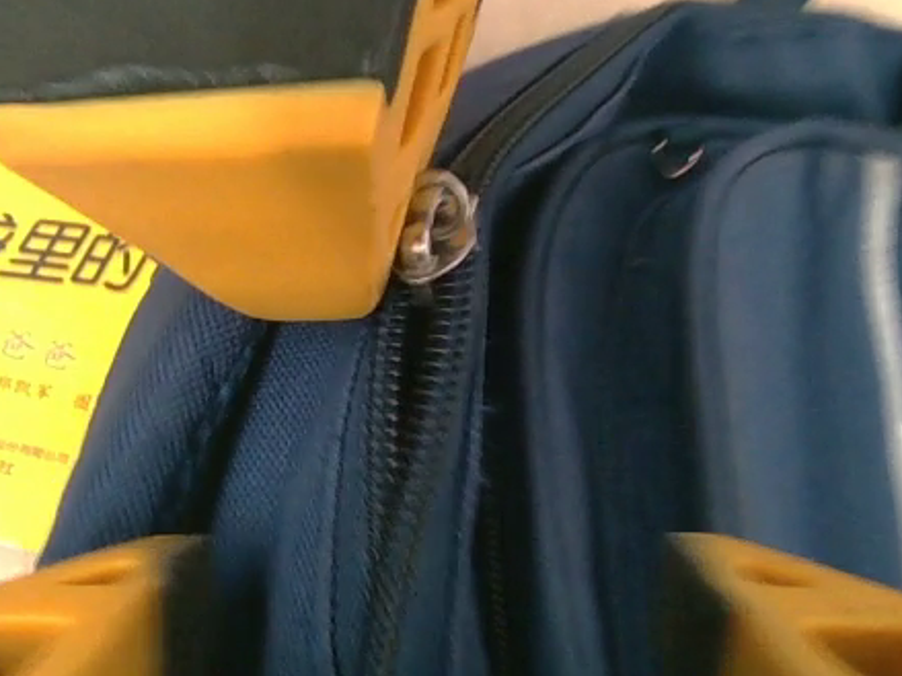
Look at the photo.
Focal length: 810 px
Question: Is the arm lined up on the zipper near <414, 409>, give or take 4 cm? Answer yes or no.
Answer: yes

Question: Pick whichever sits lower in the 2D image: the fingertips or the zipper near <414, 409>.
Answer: the fingertips

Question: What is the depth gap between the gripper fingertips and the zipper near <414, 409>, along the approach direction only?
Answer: around 0.6 cm

